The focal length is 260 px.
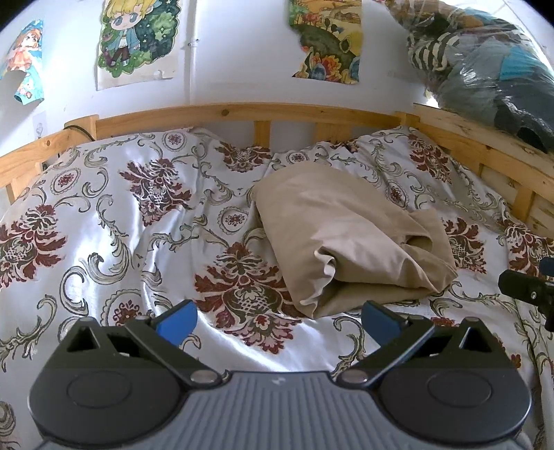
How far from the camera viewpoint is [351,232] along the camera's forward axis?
0.976 ft

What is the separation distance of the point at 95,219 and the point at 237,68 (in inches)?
23.54

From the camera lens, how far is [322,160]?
669 mm

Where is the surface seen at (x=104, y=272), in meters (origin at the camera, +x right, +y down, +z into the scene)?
(-0.236, 0.043, 0.287)

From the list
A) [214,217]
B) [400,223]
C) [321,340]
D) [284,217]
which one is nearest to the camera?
[321,340]

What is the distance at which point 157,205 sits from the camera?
449 millimetres

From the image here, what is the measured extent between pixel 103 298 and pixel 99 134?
574 millimetres

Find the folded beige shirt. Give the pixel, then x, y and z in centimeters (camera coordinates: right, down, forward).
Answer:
[350,235], at (8.2, -0.5, 29.1)

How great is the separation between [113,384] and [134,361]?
1.2 cm

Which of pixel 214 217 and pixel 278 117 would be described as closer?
pixel 214 217

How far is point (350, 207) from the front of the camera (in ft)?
1.290

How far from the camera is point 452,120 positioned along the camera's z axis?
0.636m

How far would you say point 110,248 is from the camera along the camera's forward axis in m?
0.323

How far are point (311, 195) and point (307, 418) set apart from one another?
13.77 inches

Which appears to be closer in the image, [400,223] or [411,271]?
[411,271]

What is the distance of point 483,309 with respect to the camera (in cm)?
29.6

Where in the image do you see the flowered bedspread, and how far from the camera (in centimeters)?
(139, 222), 38.6 centimeters

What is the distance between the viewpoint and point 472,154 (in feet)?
1.861

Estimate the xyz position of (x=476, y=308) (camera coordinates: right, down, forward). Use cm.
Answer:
(30.1, 10.4, 29.8)
